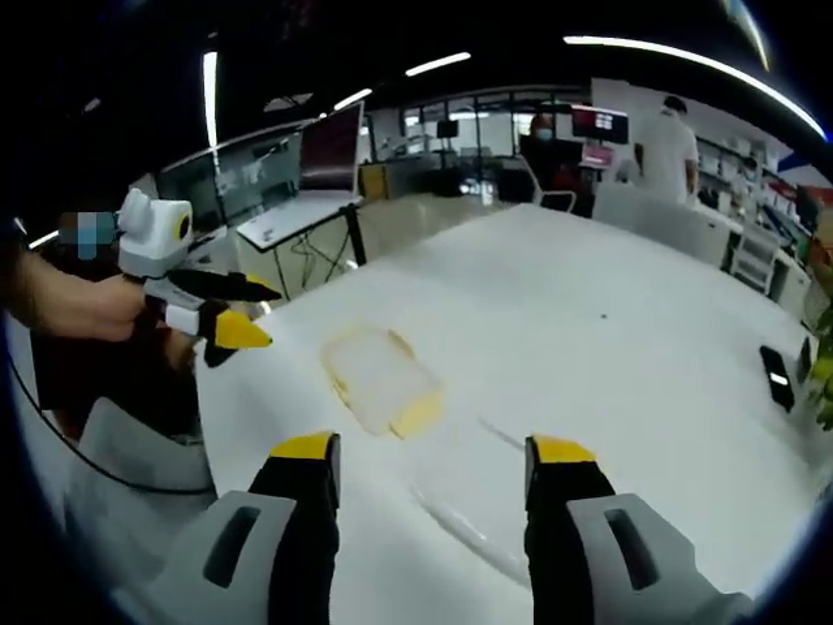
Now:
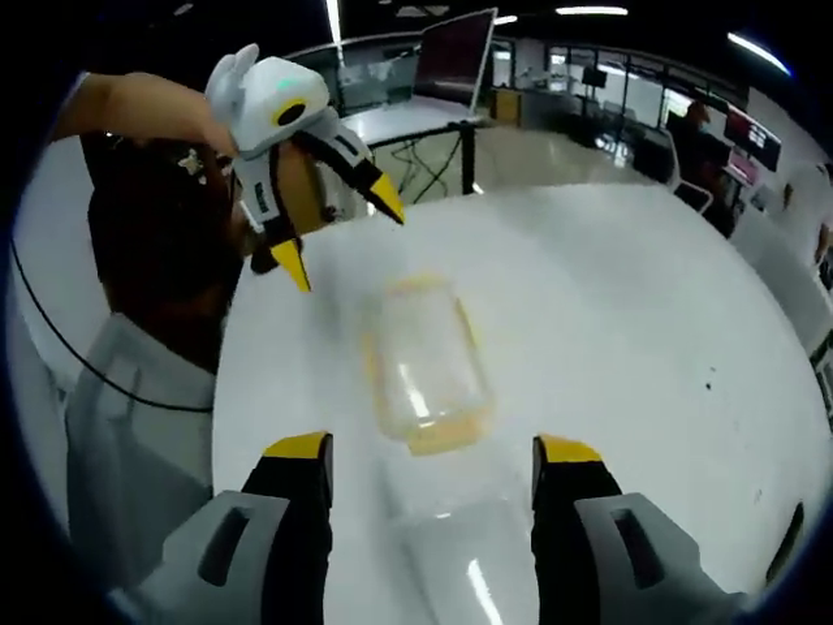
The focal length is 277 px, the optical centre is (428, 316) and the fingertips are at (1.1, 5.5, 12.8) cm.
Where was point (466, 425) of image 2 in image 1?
[429, 408]
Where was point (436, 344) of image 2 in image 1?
[385, 364]
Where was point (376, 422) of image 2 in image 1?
[362, 427]
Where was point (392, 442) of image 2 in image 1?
[378, 437]
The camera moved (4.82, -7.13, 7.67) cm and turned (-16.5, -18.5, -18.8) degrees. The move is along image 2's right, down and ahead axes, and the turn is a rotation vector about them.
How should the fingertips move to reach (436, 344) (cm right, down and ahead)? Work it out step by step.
Same point in image 1: (385, 364)
Lens distortion: small
Without the rotation = (385, 364) rotated by (16.5, 18.5, 18.8) degrees = (474, 283)
Parallax in y = 283 - 344 = -61 px
Pixels from centre = 283 - 316 = -33 px
Depth = (focal length × move down - pixels from centre × move ahead) / parallax = (277 × (-7.13) - (-33) × 7.67) / (-61) = (-1975.01 - (-253.11)) / (-61) = -1721.9 / (-61) = 28.2 cm
Right of the camera = (x - centre x) × depth / focal length = (436 - 428) × 28.2 / 277 = 0.8 cm
Down from the camera = (y - centre y) × depth / focal length = (344 - 316) × 28.2 / 277 = 2.9 cm
Offset = (right, down, depth) - fingertips = (0.8, 2.9, 28.2) - (1.1, 5.5, 12.8) = (-0.3, -2.6, 15.4) cm
Is that point where the fingertips would close? no
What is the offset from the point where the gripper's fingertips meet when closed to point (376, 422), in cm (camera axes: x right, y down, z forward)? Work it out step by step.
Same point in image 1: (362, 427)
Lens distortion: small
Without the rotation = (362, 427) rotated by (16.5, 18.5, 18.8) degrees = (436, 330)
Parallax in y = 330 - 422 = -92 px
Pixels from centre = 330 - 316 = 14 px
Depth = (focal length × move down - pixels from centre × move ahead) / parallax = (277 × (-7.13) - 14 × 7.67) / (-92) = (-1975.01 - 107.38) / (-92) = -2082.39 / (-92) = 22.6 cm
Right of the camera ≈ -4.5 cm
Down from the camera ≈ 9.3 cm
Offset = (right, down, depth) - fingertips = (-4.5, 9.3, 22.6) - (1.1, 5.5, 12.8) = (-5.6, 3.8, 9.8) cm
Is that point where the fingertips would close? no
